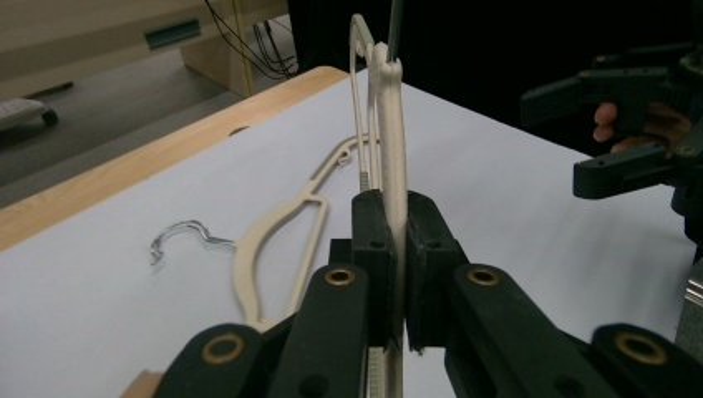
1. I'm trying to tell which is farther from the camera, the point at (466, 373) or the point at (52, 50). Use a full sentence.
As for the point at (466, 373) and the point at (52, 50), the farther away is the point at (52, 50).
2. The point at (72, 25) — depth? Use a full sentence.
The estimated depth of the point at (72, 25) from the camera is 110.4 cm.
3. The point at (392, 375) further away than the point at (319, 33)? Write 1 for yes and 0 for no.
0
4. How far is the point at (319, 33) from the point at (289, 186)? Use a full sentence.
The direct distance between the point at (319, 33) and the point at (289, 186) works out to 116.7 cm.
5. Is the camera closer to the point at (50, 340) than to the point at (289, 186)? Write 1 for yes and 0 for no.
1
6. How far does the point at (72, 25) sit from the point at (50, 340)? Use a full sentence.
The point at (72, 25) lies at a distance from the point at (50, 340) of about 122.4 cm.
